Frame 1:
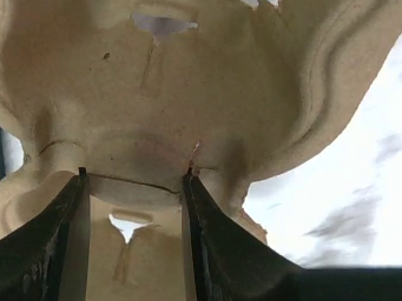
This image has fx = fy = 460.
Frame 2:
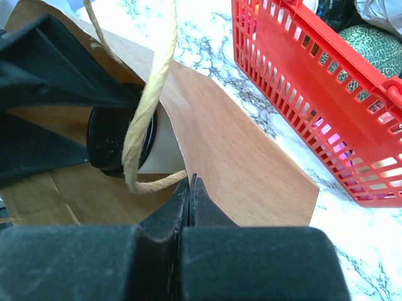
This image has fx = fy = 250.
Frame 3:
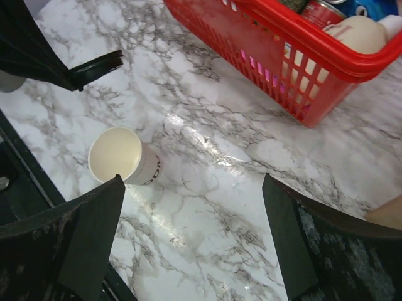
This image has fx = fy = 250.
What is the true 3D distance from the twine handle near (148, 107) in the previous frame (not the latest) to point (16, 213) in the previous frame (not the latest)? around 0.156 m
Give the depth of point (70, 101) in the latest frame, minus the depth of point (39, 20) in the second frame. 0.404 m
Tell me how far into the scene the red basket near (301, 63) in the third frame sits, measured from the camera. around 0.249 m
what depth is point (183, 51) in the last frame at around 0.514 m
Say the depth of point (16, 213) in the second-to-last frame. around 0.194 m
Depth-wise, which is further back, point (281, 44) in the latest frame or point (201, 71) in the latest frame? point (201, 71) in the latest frame
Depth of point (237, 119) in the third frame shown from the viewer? around 0.447 m
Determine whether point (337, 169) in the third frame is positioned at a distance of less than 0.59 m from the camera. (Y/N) Y
